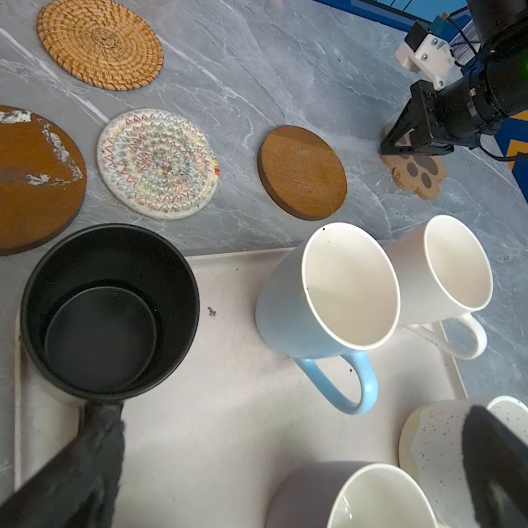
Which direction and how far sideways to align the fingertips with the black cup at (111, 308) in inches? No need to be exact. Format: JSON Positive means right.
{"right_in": -5}
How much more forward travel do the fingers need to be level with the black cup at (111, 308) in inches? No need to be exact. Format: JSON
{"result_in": 6}
